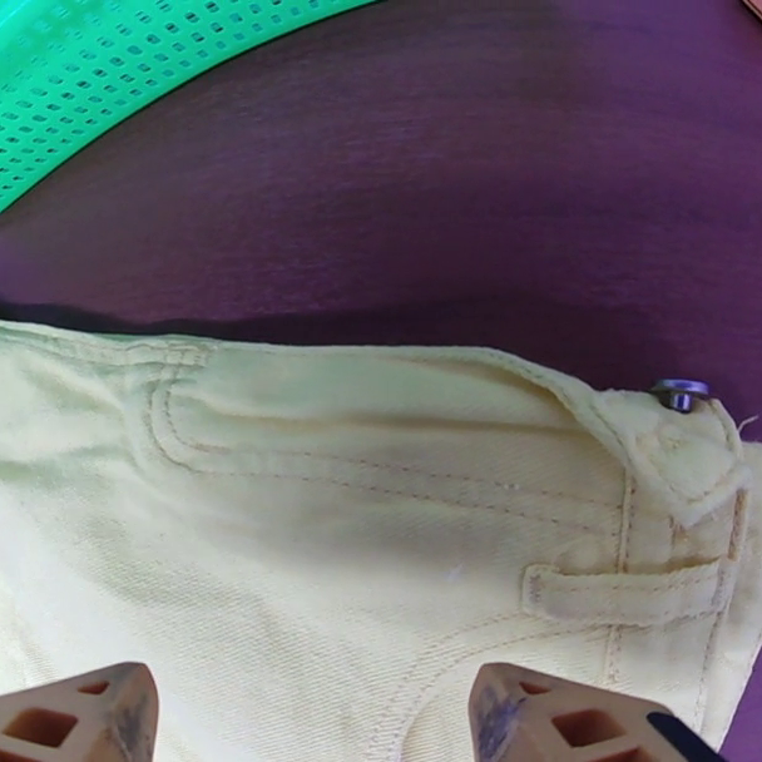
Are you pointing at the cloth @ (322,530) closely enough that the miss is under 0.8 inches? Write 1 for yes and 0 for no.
1
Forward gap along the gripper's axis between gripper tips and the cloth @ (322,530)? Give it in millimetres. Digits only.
53
